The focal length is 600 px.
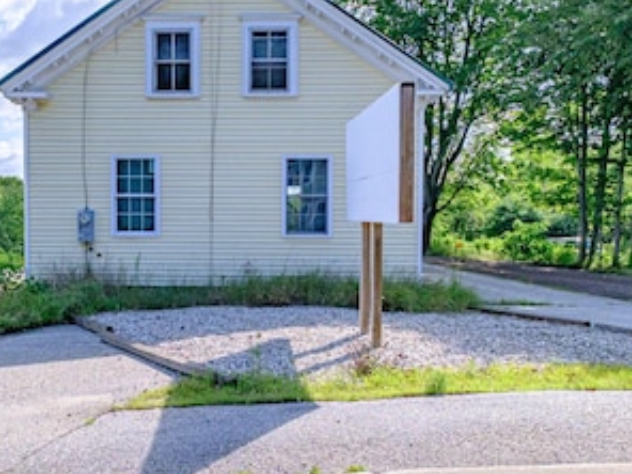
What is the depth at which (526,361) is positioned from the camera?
704 centimetres

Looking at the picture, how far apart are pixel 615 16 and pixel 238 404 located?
59.8 ft

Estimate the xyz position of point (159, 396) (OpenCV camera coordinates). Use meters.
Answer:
(-1.41, 1.41, 5.19)

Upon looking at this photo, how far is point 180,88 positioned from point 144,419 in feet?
31.5

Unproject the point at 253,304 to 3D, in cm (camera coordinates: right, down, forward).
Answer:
(-122, 122, 1093)

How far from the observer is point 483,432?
4359mm

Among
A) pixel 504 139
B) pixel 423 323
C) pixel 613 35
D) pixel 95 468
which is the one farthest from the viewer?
pixel 504 139

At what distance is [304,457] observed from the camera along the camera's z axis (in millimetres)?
3830

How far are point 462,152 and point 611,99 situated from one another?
8007 mm

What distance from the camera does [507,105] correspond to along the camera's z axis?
25.5 m

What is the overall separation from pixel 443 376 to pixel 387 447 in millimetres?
1897

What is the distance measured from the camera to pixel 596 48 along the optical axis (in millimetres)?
20330

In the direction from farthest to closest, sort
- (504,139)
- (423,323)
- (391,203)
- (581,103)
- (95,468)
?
(504,139)
(581,103)
(423,323)
(391,203)
(95,468)

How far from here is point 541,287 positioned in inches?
629

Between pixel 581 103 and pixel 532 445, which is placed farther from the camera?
pixel 581 103

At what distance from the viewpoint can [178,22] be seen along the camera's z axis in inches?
499

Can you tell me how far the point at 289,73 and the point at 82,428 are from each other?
1012 cm

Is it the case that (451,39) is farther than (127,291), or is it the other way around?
(451,39)

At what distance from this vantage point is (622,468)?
152 inches

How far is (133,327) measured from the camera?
8636mm

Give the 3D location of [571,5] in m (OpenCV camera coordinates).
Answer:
(7.93, -7.46, 21.07)

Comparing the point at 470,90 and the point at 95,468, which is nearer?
the point at 95,468

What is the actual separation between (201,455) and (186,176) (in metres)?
9.58
